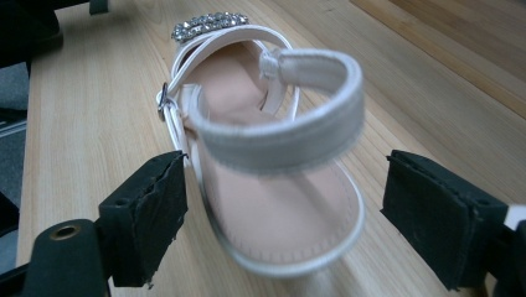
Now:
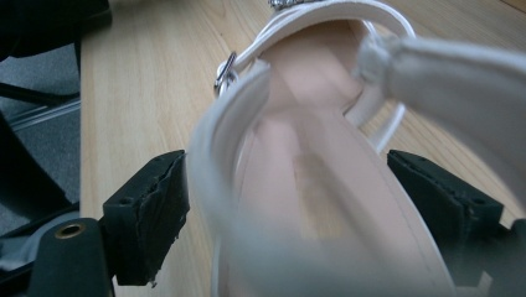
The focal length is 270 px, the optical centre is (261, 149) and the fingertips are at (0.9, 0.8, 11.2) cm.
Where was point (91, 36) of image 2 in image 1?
[41, 58]
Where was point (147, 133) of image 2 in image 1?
[87, 147]
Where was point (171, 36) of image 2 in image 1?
[118, 59]
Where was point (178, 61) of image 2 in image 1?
[122, 82]
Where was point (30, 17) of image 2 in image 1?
out of view
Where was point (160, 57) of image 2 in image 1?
[106, 79]
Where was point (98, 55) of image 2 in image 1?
[47, 76]
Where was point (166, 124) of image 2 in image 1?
[106, 139]
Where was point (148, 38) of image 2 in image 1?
[96, 61]
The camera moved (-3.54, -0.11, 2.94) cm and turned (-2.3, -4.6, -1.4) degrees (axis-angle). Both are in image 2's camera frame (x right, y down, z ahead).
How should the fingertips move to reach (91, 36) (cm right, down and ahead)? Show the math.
Match in image 1: (41, 58)
Lens distortion: small
Without the rotation = (41, 58) rotated by (2.3, 4.6, 1.4) degrees = (74, 47)
Shift in x = 74 - 91 = -17 px
Pixels from centre = 74 - 261 = -187 px
Depth = (focal length * move right - pixels from centre * move ahead) / shift = (270 * (-3.54) - (-187) * 2.94) / (-17) = (-955.8 - (-549.78)) / (-17) = -406.02 / (-17) = 23.9 cm
Right of the camera: about -15.3 cm
Down from the camera: about -10.1 cm
Offset = (right, down, depth) - fingertips = (-15.3, -10.1, 23.9) - (0.9, 0.8, 11.2) = (-16.2, -10.9, 12.7) cm
Is that point where the fingertips would close? no
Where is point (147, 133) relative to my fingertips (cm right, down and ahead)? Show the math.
Match in image 1: (87, 147)
Lens distortion: small
Without the rotation = (87, 147) rotated by (2.3, 4.6, 1.4) degrees = (116, 133)
Shift in x = 116 - 147 = -31 px
Pixels from centre = 116 - 261 = -145 px
Depth = (focal length * move right - pixels from centre * move ahead) / shift = (270 * (-3.54) - (-145) * 2.94) / (-31) = (-955.8 - (-426.3)) / (-31) = -529.5 / (-31) = 17.1 cm
Right of the camera = (x - centre x) * depth / focal length = (147 - 261) * 17.1 / 270 = -7.2 cm
Down from the camera = (y - centre y) * depth / focal length = (133 - 149) * 17.1 / 270 = -1.0 cm
Offset = (right, down, depth) - fingertips = (-7.2, -1.0, 17.1) - (0.9, 0.8, 11.2) = (-8.1, -1.8, 5.9) cm
Is that point where the fingertips would close? no
